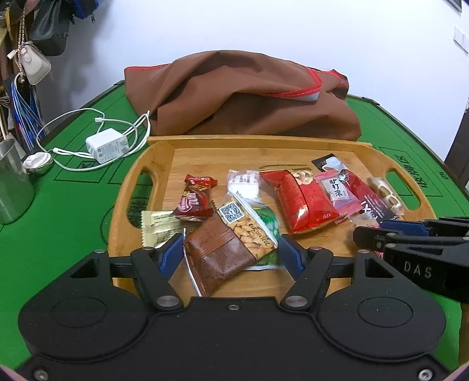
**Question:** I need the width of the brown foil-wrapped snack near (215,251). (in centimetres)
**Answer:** 4.2 cm

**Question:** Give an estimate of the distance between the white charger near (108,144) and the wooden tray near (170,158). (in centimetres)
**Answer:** 10.3 cm

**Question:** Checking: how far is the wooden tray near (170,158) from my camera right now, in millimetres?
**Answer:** 287 mm

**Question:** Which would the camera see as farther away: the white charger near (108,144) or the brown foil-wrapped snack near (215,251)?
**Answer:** the white charger

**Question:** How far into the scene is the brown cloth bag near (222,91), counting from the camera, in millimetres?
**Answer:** 268 mm

